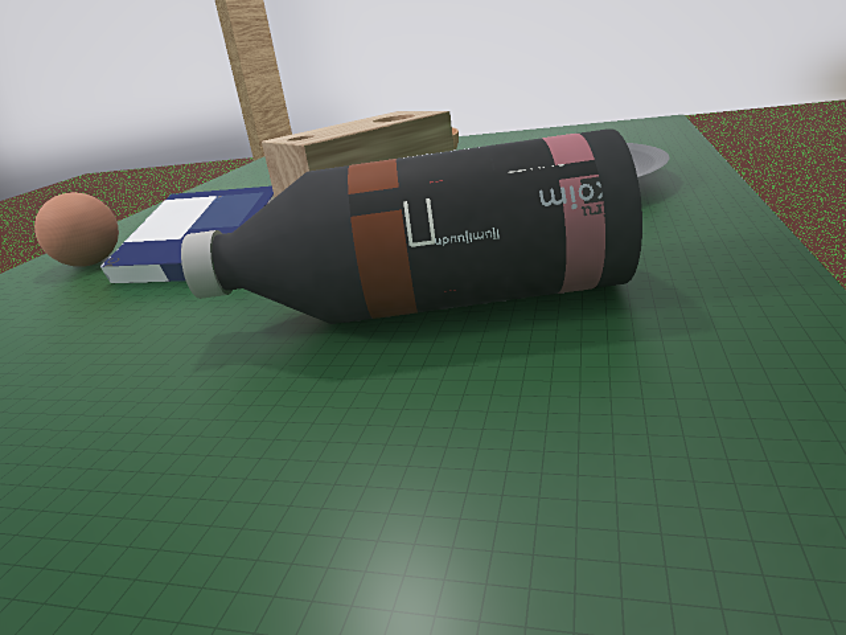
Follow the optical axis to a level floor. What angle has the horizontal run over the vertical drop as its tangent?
65 degrees
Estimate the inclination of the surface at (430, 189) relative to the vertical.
47 degrees
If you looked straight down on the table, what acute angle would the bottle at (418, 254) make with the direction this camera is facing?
89 degrees
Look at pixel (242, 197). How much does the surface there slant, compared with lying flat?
15 degrees
